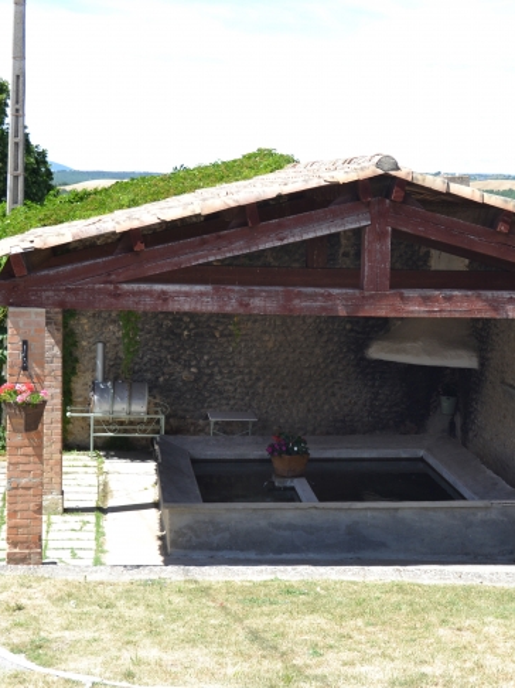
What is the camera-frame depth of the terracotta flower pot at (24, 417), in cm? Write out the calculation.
Edge pixels: (3, 404), (45, 404)
Actual span across the view ≈ 36.2 cm
Span in the image = 45 − 3 = 42 px
Focal length ≈ 1090 px
Distance from the camera = focal length × actual span ÷ span in the image = 1090 × 36.2 ÷ 42 = 939.5 cm
